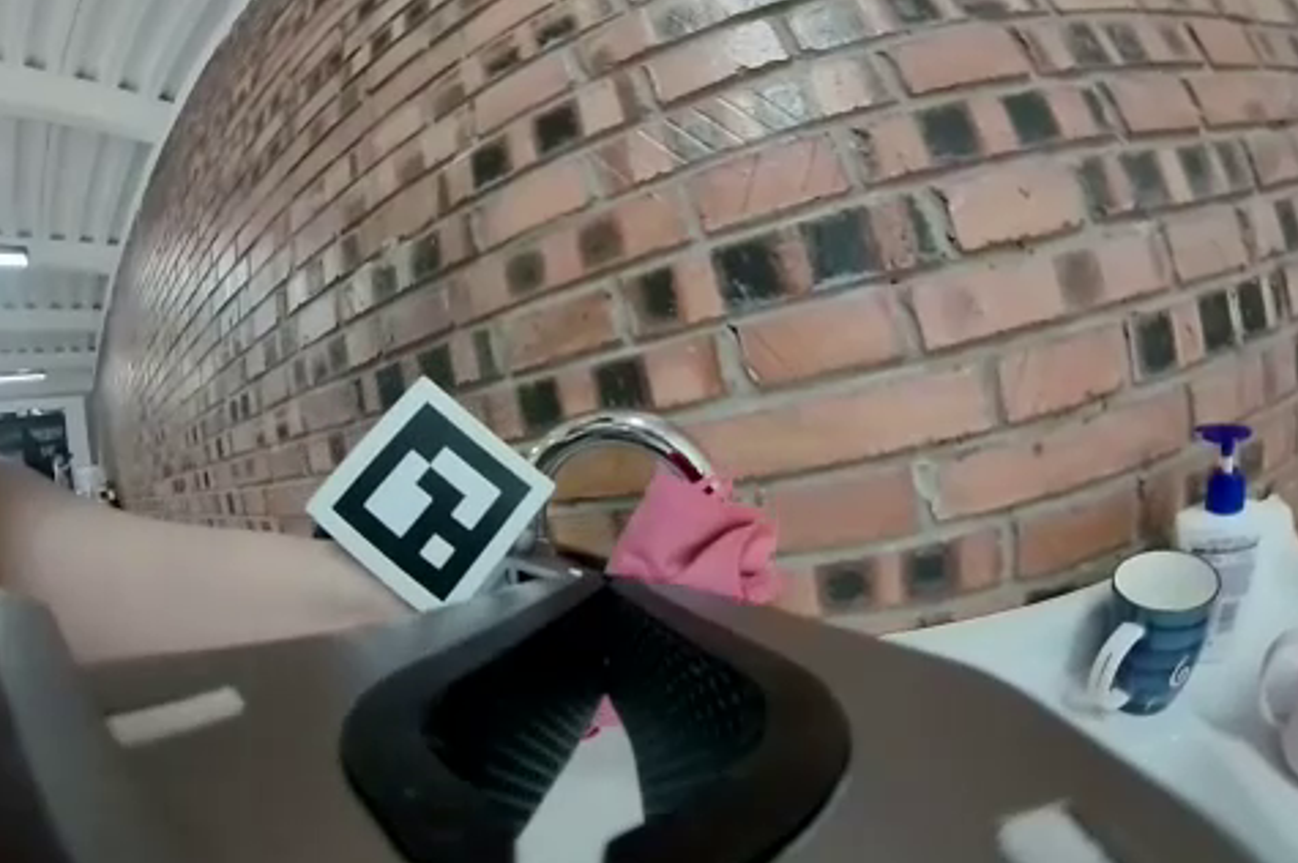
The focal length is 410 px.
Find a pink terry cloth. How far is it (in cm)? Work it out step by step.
Position in the image: (689, 536)
Opposite edges: (628, 520), (773, 548)
Apparent size = sqrt((773 - 628)^2 + (548 - 520)^2) = 148 px
Physical size ≈ 7.6 cm
Distance = focal length * physical size / apparent size = 410 * 7.6 / 148 = 21.1 cm
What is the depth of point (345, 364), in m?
0.472
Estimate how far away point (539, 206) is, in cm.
34.9
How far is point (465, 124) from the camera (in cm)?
38.0
